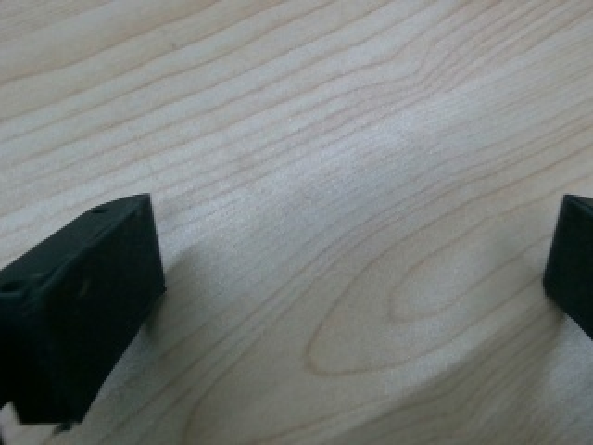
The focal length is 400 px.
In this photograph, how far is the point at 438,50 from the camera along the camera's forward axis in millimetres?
122

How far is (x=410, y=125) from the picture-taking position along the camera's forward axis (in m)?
0.112

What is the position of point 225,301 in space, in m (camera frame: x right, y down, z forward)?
(-0.017, 0.019, 0.097)

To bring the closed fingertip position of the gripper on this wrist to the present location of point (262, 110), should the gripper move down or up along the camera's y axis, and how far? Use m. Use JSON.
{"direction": "up", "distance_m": 0.034}

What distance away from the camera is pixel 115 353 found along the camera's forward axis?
7.2 centimetres

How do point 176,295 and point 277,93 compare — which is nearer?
point 176,295

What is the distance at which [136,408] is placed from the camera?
9.0 centimetres

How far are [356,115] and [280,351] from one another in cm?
6.7

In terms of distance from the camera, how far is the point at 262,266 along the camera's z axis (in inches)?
3.91

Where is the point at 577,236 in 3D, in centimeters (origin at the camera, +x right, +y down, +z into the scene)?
(5.4, 0.3, 7.4)

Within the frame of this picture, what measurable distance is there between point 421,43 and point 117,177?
0.098 m

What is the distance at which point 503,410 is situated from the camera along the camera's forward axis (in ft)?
0.274

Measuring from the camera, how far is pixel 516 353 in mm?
88

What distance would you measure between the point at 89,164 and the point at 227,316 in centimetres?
5.8

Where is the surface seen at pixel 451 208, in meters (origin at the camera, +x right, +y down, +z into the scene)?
(0.040, -0.004, 0.102)

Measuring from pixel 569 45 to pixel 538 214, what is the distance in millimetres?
63

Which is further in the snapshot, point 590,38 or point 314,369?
point 590,38

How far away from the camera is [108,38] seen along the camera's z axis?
0.429 feet

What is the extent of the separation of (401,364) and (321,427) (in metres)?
0.022

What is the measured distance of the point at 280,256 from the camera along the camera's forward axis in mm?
100

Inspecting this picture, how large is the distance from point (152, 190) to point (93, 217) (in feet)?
0.113

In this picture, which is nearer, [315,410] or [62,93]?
[315,410]

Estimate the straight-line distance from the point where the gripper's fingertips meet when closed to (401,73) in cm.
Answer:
5.0

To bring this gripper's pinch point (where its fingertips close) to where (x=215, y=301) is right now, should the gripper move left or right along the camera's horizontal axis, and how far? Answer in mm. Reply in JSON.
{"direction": "left", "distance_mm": 37}

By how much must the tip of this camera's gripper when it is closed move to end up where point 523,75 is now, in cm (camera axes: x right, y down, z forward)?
(5.1, -4.7, 0.7)
